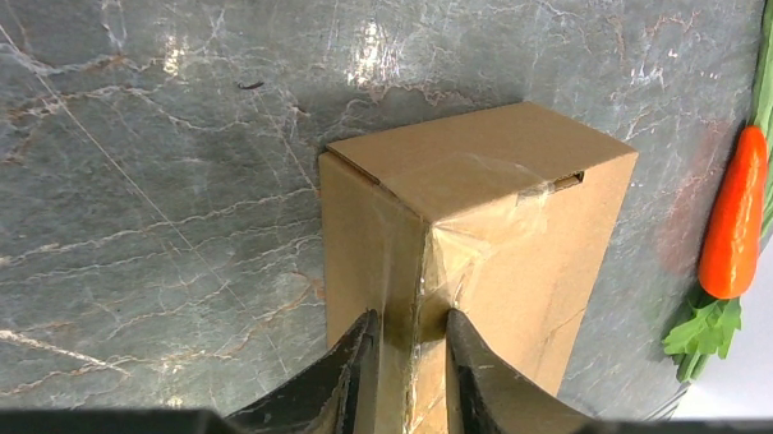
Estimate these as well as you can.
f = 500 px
Operator: In camera depth, does carrying the small orange carrot to the brown cardboard carton at (481, 212) take it farther from the lens or closer to the lens?
Robot: Closer.
Operator: Which horizontal direction in the frame leads the brown cardboard carton at (481, 212) to the small orange carrot?
Robot: Right.
